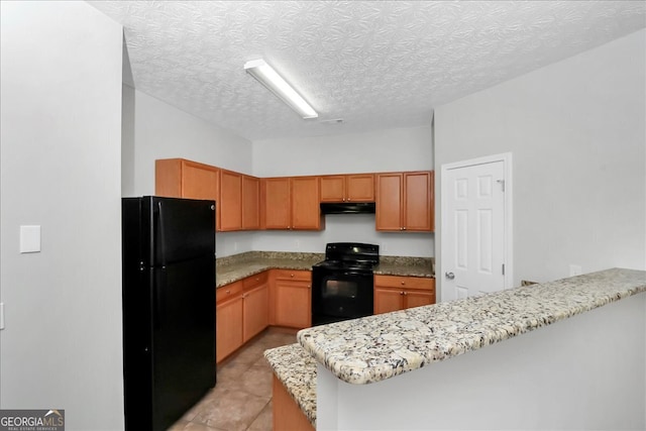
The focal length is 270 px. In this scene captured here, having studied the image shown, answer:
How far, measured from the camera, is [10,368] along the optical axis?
1.21 m

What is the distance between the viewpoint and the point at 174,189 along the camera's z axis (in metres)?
2.66

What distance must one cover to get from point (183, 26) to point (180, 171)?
1320 mm

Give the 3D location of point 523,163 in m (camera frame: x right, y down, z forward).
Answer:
(1.63, -0.43, 2.22)

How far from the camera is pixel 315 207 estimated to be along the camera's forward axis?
12.8 feet

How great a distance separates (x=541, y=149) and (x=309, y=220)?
2.68 metres

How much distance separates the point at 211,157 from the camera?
11.6 ft

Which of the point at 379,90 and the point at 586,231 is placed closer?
the point at 586,231

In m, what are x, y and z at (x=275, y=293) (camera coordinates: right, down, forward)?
(-0.66, 1.07, 3.76)

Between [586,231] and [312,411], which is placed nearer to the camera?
[312,411]

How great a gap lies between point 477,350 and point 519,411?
35cm

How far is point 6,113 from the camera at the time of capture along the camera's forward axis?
3.95 ft

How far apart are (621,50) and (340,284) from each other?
3.05 m

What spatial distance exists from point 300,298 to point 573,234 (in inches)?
113

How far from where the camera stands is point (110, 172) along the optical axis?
1.62 metres

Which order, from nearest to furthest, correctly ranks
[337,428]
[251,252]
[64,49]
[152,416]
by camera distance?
1. [337,428]
2. [64,49]
3. [152,416]
4. [251,252]

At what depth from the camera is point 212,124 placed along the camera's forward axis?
3.55 metres

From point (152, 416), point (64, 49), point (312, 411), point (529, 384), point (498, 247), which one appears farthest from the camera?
point (498, 247)

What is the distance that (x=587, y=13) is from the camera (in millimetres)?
1561

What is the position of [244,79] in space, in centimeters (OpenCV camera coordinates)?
(-68, -118, 237)

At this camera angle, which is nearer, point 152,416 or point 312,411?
point 312,411

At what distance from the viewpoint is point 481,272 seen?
252 cm

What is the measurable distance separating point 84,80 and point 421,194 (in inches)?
130
